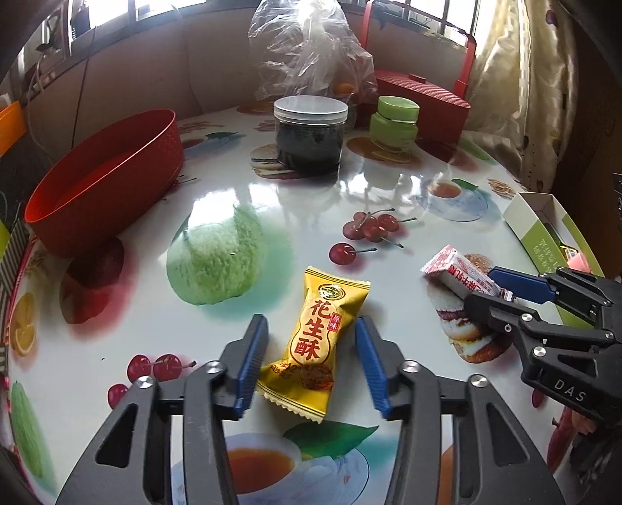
Q: depth of the surface at [209, 246]
Answer in inches. A rough figure will do.
A: 6 inches
Q: Tell me the distance from the camera to the surface at [348, 239]. Answer in inches. A rough figure will do.
A: 7 inches
Q: distance camera the surface at [203, 141]
Answer in inches. A rough figure will do.
A: 10 inches
Q: how far away is the surface at [113, 225] from the camera in this shot
Answer in inches. A rough figure will do.
A: 6 inches
Q: What distance separates the surface at [203, 276] from the camera in inches? A rough figure will do.
A: 6 inches
Q: What is the Euclidean distance between the surface at [275, 333] and the surface at [203, 141] in inches? A rough figure will do.
A: 10 inches
Q: Measure the surface at [203, 276] to the surface at [113, 225], straight line. Answer in inches. A rough figure will do.
A: 4 inches
Q: quick check: the surface at [466, 164] or the surface at [275, 333] closer to cam?
A: the surface at [275, 333]
